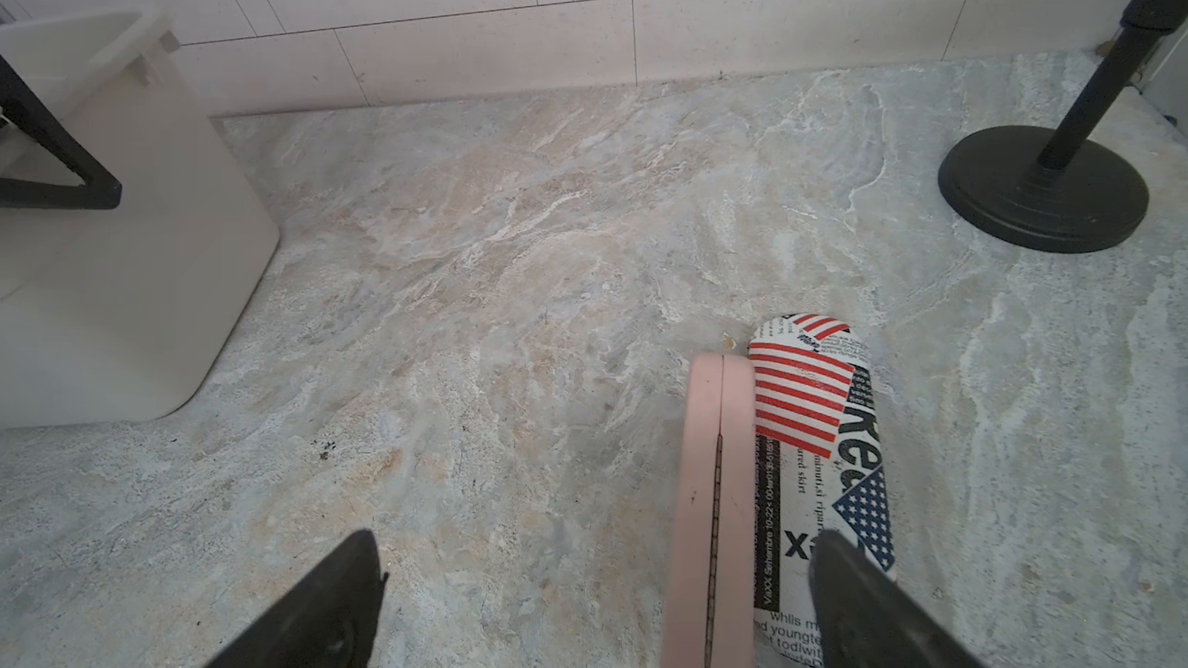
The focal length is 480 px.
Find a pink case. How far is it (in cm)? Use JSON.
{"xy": [717, 440], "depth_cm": 20.2}
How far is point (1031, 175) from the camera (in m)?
0.33
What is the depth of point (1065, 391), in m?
0.26
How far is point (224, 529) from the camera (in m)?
0.28
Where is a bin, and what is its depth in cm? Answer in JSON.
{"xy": [84, 309], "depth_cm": 26.4}
